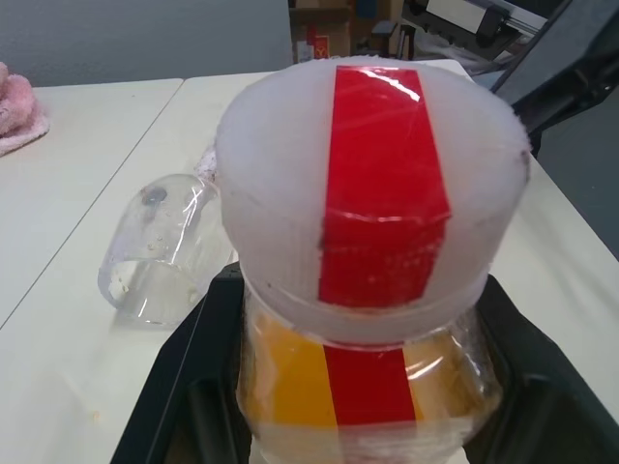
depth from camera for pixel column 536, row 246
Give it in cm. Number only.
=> 26.0
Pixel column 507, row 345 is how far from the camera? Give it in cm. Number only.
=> 6.2
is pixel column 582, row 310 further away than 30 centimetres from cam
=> no
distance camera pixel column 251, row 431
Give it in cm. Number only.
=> 6.5
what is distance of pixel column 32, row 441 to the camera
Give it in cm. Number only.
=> 18.8
